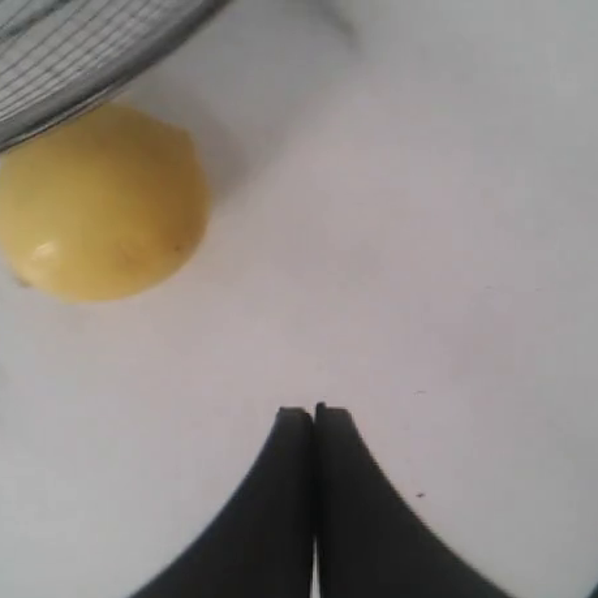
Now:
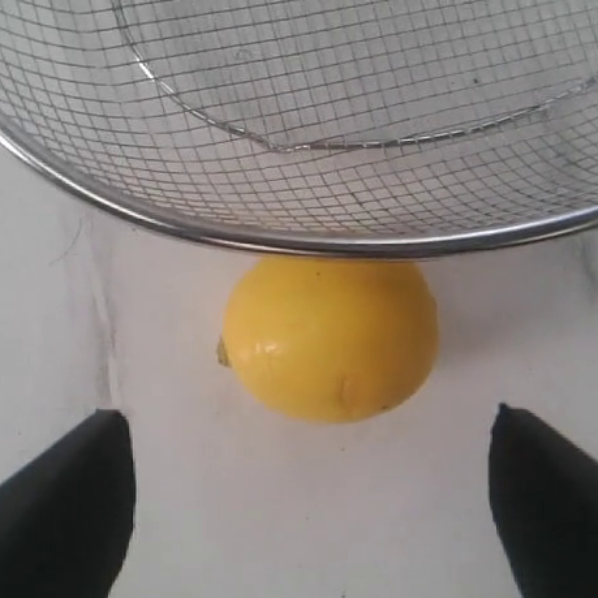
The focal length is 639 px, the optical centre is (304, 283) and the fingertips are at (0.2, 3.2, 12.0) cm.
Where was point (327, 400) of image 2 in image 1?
[122, 268]
